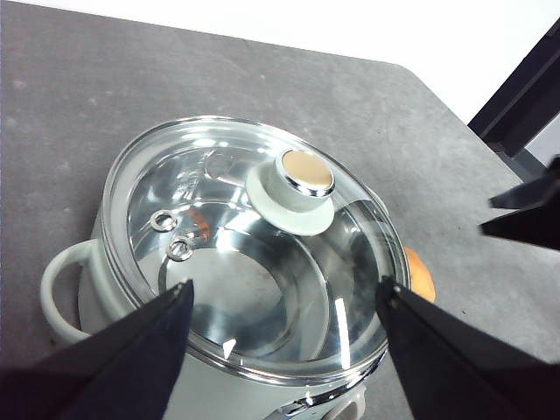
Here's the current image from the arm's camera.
Prompt: How far sideways must you move the gripper to be aligned with the lid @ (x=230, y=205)? A rough figure will do.
Response: 6 cm left

Prompt: how far till the fingertips are even with the lid
A rough figure will do.
Response: 26 cm

